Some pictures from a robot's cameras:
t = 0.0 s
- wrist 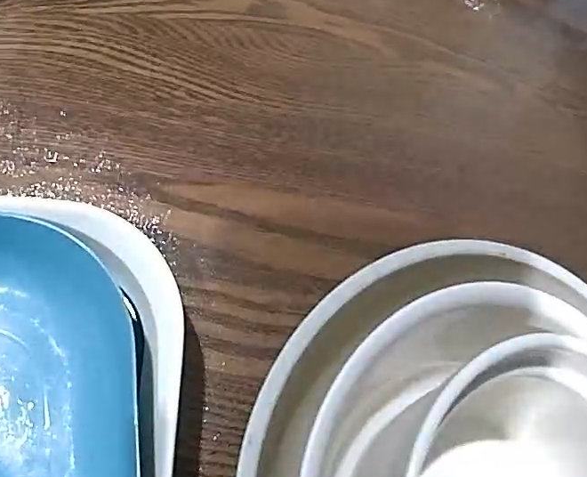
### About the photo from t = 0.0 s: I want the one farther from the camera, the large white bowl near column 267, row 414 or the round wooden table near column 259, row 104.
the round wooden table

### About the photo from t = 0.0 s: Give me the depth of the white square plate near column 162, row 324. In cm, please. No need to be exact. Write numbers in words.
fourteen centimetres

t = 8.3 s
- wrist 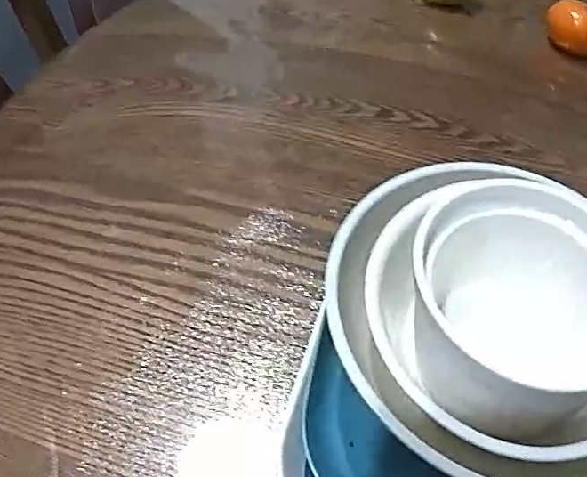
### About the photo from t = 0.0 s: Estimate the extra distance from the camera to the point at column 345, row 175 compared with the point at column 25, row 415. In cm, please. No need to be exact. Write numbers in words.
eight centimetres

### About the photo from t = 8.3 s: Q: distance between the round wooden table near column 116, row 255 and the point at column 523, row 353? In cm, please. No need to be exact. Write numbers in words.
twenty-one centimetres

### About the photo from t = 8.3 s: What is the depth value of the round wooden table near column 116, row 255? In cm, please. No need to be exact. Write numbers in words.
twenty-eight centimetres

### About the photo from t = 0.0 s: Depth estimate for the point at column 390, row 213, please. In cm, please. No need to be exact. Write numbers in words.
twenty-one centimetres

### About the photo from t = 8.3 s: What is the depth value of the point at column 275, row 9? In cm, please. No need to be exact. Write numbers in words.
forty-nine centimetres

